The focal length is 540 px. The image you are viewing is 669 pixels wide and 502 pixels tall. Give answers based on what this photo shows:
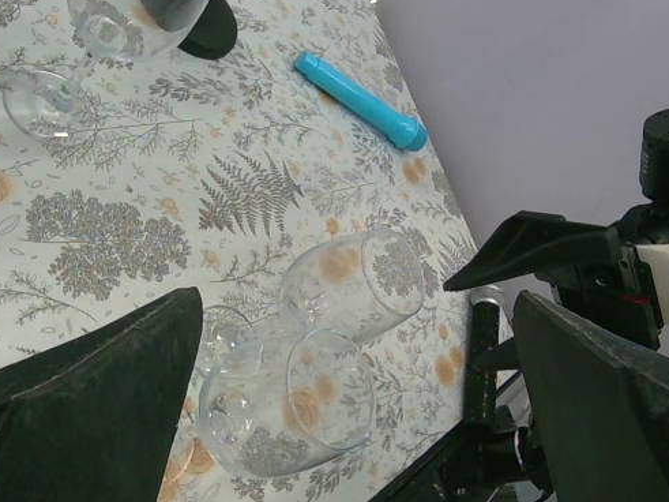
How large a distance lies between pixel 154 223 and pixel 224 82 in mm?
209

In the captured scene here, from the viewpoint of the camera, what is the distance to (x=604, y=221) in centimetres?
79.9

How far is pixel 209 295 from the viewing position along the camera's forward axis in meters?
0.481

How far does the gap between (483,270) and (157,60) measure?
1.263ft

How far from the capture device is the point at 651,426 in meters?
0.077

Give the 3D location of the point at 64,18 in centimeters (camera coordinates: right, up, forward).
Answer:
(-24.0, 20.7, 47.9)

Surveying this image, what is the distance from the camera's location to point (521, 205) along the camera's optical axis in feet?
2.890

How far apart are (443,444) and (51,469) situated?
0.613 meters

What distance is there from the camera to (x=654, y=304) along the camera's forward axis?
0.333 metres

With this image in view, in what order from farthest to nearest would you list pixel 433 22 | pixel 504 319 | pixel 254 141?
pixel 433 22 > pixel 504 319 > pixel 254 141

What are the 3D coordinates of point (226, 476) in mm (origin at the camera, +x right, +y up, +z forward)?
(-85, -178, 431)

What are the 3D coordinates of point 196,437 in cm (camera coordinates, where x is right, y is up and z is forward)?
(-10.7, -14.5, 42.4)

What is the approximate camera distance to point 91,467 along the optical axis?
0.309 ft

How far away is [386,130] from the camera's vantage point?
0.783 m

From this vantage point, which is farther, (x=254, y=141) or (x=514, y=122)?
(x=514, y=122)

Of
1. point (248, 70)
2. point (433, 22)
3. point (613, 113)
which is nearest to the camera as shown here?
point (248, 70)

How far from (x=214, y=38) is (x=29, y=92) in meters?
0.222

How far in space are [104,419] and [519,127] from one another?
0.877 metres

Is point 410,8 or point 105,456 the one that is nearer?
point 105,456

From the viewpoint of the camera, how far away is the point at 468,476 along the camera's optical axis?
2.084 feet

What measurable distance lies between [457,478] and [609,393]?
0.591m

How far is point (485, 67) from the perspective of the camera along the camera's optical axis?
89.4 centimetres

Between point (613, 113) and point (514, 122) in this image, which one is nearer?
point (613, 113)
